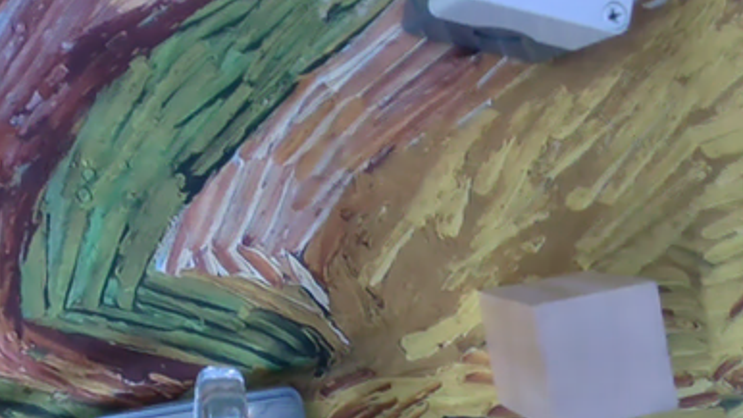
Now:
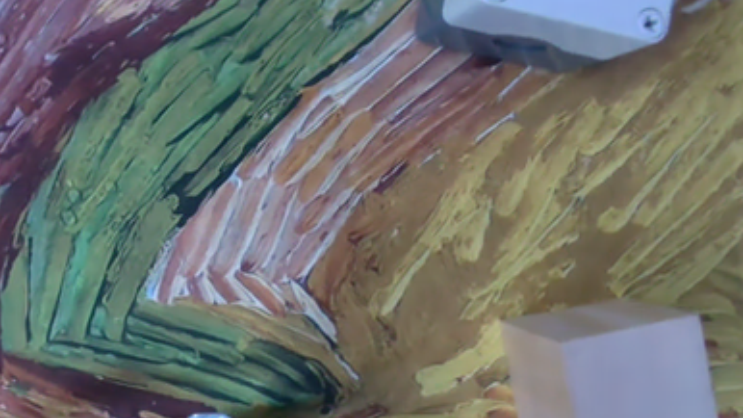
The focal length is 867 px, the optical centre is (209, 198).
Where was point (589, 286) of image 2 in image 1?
[559, 259]
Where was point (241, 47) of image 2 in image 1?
[243, 37]
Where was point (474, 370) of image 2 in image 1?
[454, 337]
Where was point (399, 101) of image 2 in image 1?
[387, 88]
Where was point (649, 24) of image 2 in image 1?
[613, 16]
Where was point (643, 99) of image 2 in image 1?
[609, 87]
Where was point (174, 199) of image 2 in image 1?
[181, 178]
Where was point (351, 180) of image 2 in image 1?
[343, 161]
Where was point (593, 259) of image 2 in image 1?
[562, 234]
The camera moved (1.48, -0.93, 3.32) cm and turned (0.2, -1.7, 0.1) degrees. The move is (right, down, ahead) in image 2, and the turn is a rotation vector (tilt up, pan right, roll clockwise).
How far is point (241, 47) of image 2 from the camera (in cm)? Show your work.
Match in image 1: (243, 37)
Lens distortion: small
Corrected for the turn = (243, 37) rotated by (-0.2, 1.7, -0.1) degrees = (268, 40)
Disparity in x = 268 − 241 = 27 px
Pixels from centre = 268 − 209 = 59 px
Depth = (focal length × move right − pixels from centre × move ahead) / disparity = (867 × 1.48 − 59 × 3.32) / 27 = (1283.16 − 195.88) / 27 = 1087.28 / 27 = 40.3 cm
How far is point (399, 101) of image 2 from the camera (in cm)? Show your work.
Match in image 1: (387, 88)
Lens distortion: small
Corrected for the turn = (387, 88) rotated by (-0.2, 1.7, -0.1) degrees = (414, 90)
Disparity in x = 414 − 399 = 15 px
Pixels from centre = 414 − 209 = 205 px
Depth = (focal length × move right − pixels from centre × move ahead) / disparity = (867 × 1.48 − 205 × 3.32) / 15 = (1283.16 − 680.6) / 15 = 602.56 / 15 = 40.2 cm
